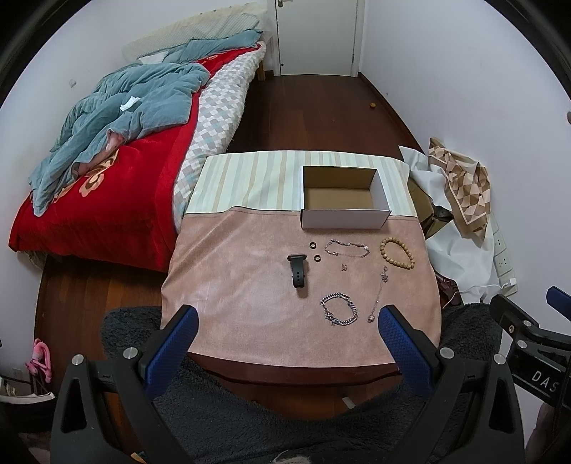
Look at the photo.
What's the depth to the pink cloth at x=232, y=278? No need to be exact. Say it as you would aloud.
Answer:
forty-two centimetres
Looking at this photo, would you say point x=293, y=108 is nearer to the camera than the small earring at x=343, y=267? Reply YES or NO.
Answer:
NO
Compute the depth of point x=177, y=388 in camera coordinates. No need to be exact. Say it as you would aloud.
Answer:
twenty-five centimetres
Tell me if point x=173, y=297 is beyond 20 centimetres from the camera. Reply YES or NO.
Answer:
YES
